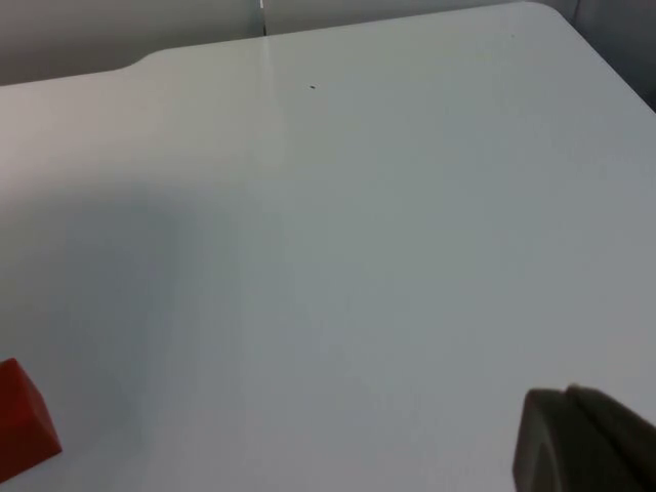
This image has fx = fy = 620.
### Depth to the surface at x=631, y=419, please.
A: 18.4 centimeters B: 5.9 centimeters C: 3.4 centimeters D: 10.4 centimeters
D

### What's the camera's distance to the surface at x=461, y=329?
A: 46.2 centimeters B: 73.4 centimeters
A

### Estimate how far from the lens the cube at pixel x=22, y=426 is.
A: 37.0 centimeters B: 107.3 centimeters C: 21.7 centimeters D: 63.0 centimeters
A

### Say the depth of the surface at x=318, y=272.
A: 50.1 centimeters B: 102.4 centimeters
A

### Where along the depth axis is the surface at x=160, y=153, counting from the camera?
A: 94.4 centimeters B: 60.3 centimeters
B

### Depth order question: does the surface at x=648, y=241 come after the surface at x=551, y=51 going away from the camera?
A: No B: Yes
A

